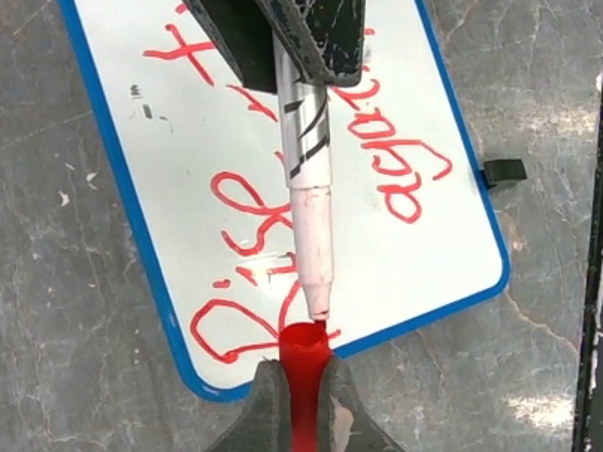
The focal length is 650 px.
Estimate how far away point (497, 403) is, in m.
0.407
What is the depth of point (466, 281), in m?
0.360
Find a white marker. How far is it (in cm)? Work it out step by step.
Position in the image: (303, 97)
Edge pixels: (300, 74), (323, 319)
Span in the image = √((323 − 300)² + (319 − 74)²) = 246 px
True span ≈ 5.2 cm
Distance = focal length × true span / span in the image = 650 × 5.2 / 246 = 13.7 cm
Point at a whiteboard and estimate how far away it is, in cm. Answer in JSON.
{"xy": [188, 127], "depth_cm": 28.8}
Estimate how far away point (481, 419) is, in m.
0.409
